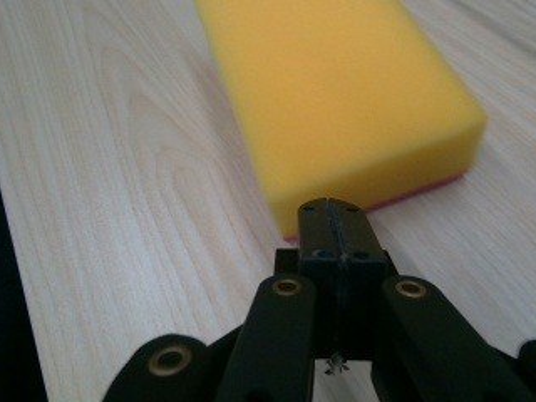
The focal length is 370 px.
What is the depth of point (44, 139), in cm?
16.9
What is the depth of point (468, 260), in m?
0.115
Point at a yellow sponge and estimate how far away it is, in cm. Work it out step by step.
Position in the image: (360, 119)
Endpoints: (238, 120), (435, 49)
Apparent span = √((435 - 238)² + (120 - 49)²) = 209 px
True span ≈ 6.9 cm
Distance = focal length × true span / apparent span = 370 × 6.9 / 209 = 12.2 cm
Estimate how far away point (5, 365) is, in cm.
17.9
